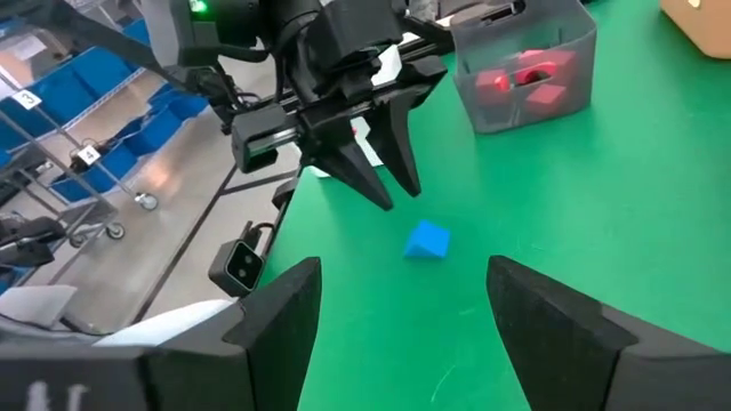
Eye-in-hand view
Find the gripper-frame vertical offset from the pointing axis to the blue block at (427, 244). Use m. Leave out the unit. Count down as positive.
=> 0.083
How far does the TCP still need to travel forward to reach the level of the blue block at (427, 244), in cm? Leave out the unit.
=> 18.4
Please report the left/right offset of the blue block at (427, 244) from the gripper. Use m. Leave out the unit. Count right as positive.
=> 0.040
